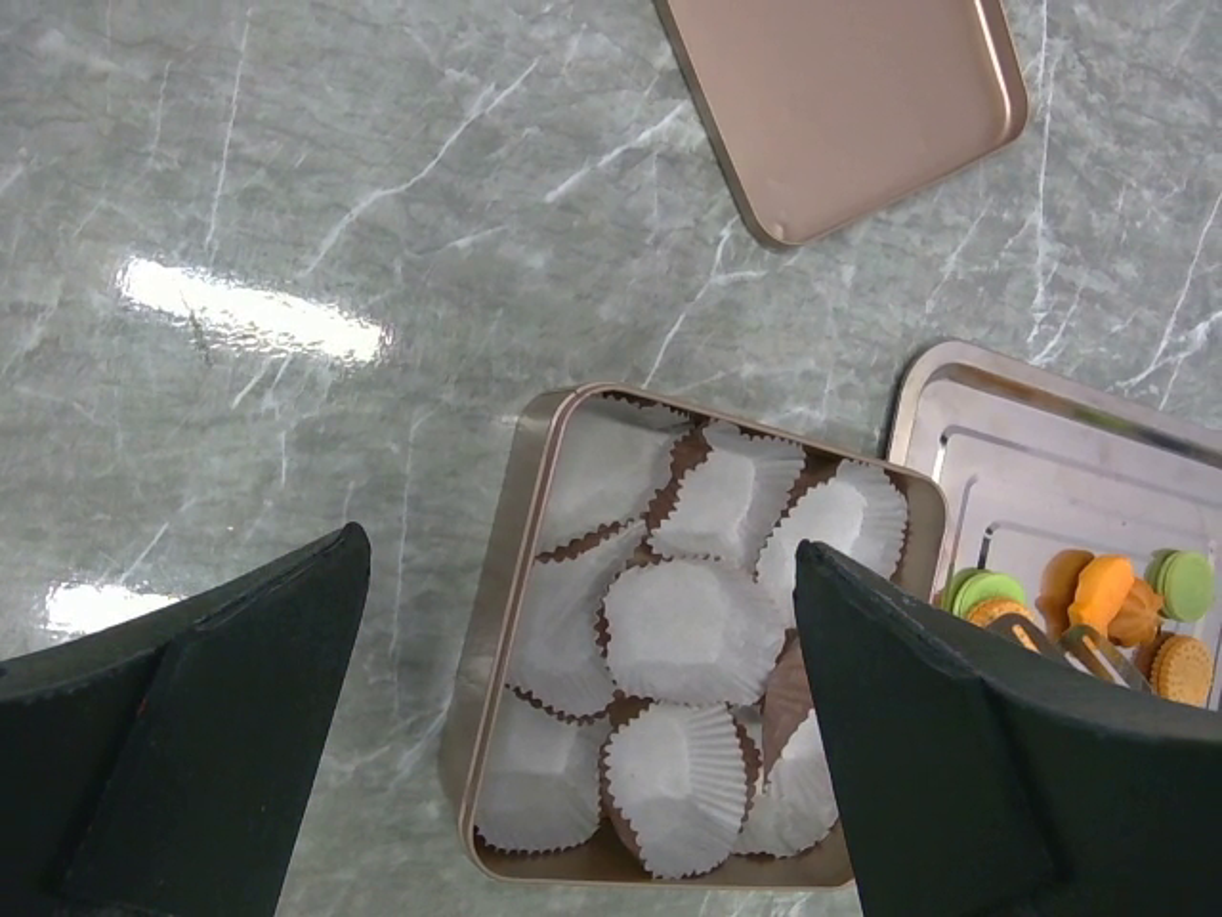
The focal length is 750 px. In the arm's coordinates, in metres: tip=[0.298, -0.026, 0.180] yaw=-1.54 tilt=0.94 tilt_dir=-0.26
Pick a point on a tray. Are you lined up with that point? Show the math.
Tray: pixel (1051, 467)
Going straight down, the gripper lands at: (443, 503)
Error right in the image ≈ 0.342 m
Error up in the image ≈ 0.019 m
Image right, in the arm's axes = (cos(yaw), sin(yaw)) = (cos(-1.54), sin(-1.54)) = (0.031, -1.000)
Image up, in the arm's axes = (-sin(yaw), cos(yaw)) = (1.000, 0.031)
Move = error right · image right + error up · image up = 0.342 · (0.031, -1.000) + 0.019 · (1.000, 0.031) = (0.030, -0.341) m
Target = tip + move = (0.298, -0.026) + (0.030, -0.341) = (0.328, -0.367) m
Distance to move = √(0.030² + (-0.341)²) = 0.342 m
Lined up (within 0.02 m)? 0.342 ≥ 0.02, so no
